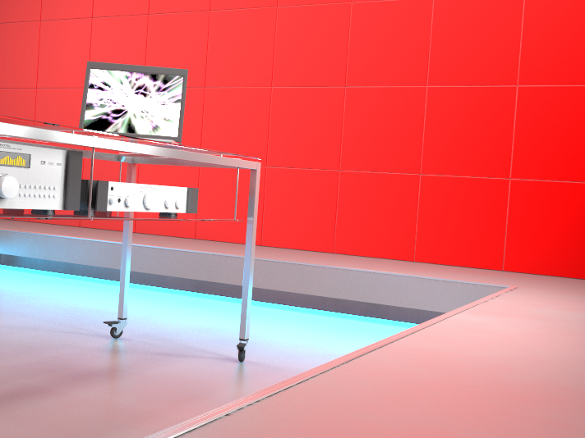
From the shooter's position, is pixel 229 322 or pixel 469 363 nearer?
pixel 469 363

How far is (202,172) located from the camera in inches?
189

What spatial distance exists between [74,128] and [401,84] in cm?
279

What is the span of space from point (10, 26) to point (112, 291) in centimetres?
278

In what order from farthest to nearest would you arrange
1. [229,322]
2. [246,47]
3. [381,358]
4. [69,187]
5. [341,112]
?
[246,47]
[341,112]
[229,322]
[69,187]
[381,358]

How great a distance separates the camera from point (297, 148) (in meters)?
4.48

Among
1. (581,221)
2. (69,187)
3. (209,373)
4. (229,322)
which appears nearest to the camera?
(69,187)

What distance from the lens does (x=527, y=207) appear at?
385 cm

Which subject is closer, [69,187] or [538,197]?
[69,187]

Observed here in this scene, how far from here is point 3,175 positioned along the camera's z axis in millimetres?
1584

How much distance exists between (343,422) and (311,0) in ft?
12.4

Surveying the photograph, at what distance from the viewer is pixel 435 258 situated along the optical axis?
4079mm

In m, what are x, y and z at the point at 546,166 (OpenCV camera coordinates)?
(1.34, -0.28, 3.81)

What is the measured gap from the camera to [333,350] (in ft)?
9.00

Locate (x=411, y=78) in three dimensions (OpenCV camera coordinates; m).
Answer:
(0.68, -0.80, 4.15)

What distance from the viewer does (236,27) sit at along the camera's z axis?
15.4 ft

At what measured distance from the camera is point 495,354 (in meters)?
1.59

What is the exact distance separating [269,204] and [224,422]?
359cm

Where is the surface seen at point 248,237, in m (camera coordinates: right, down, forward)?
(-0.15, 0.06, 2.46)

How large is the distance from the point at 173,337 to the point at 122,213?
2.48 ft

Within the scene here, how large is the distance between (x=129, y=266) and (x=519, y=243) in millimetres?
2158

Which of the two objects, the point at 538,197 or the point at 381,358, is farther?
the point at 538,197

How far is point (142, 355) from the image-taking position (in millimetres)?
2452
